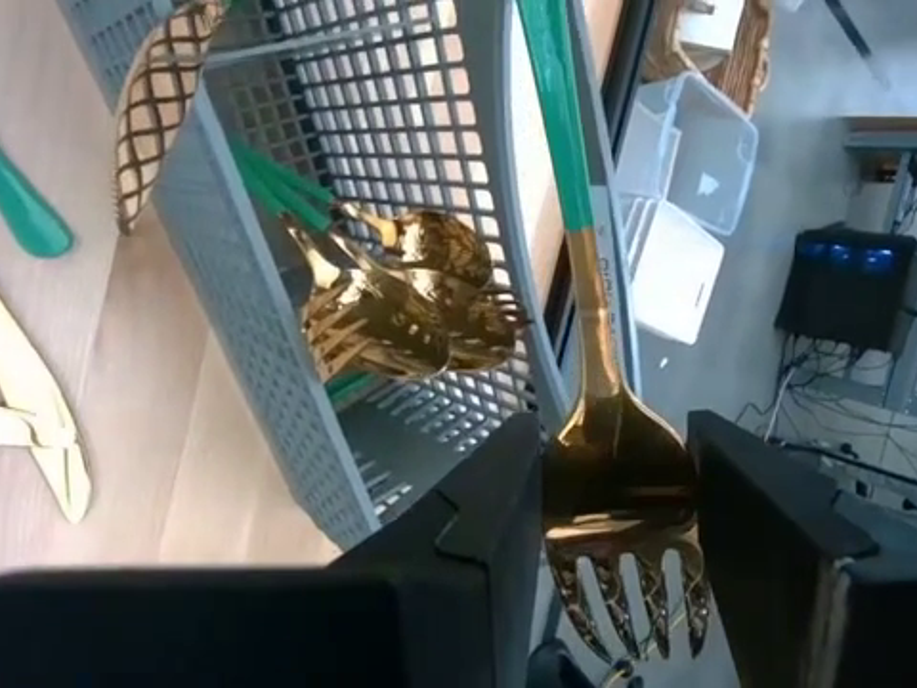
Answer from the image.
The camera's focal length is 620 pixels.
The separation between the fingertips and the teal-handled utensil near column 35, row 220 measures 11 in.
